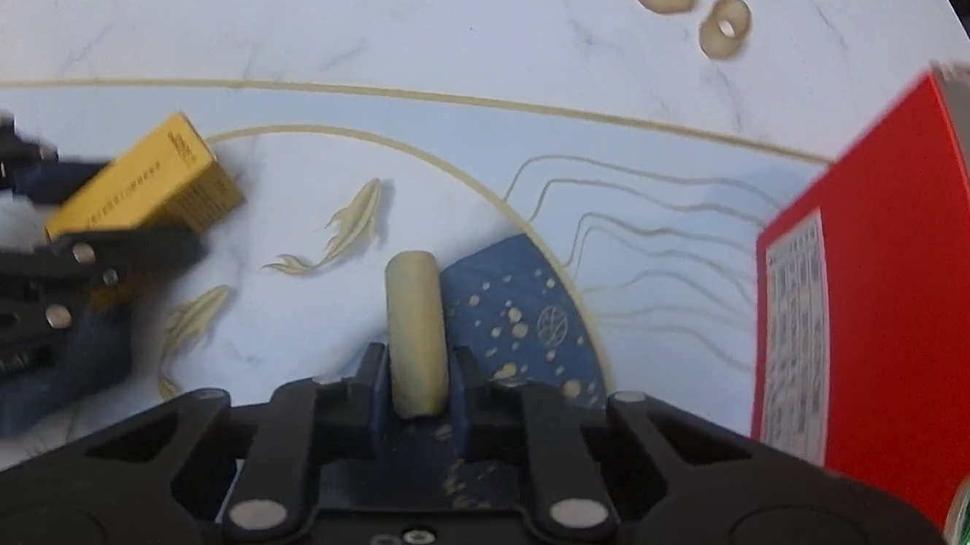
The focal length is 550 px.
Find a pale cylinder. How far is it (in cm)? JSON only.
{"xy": [416, 340], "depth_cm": 14.1}
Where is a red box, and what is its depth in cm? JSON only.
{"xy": [871, 289], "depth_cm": 10.6}
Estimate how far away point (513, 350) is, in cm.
17.5
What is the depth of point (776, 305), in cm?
15.8
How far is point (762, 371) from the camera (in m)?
0.160
